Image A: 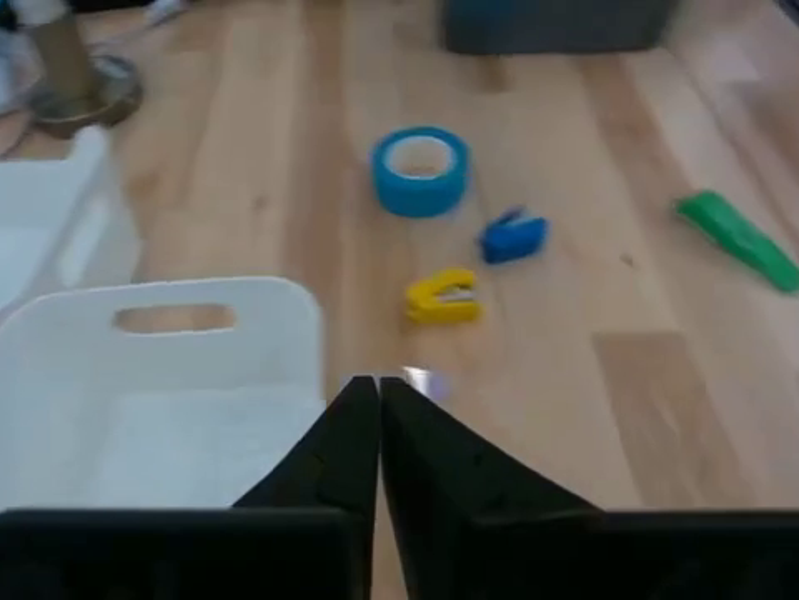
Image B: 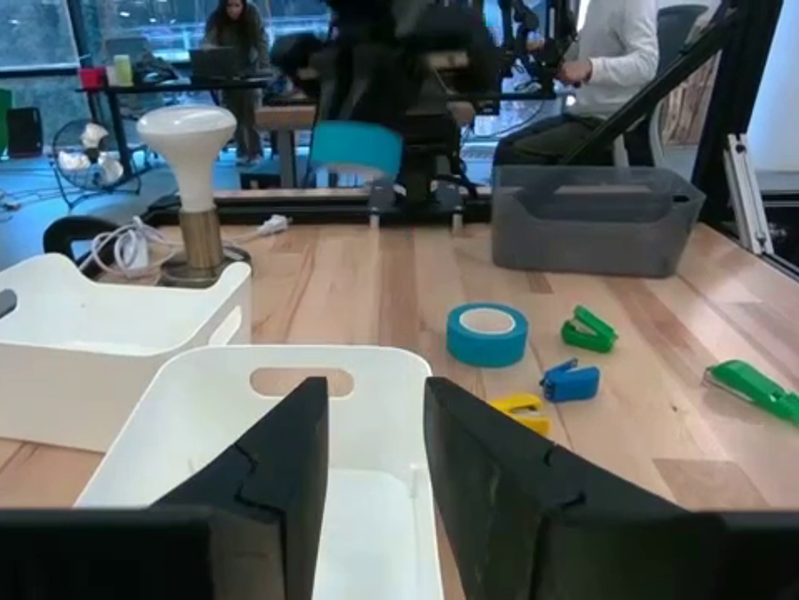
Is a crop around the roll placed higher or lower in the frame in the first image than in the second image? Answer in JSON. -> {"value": "higher"}
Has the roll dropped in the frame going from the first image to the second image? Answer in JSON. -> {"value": "yes"}
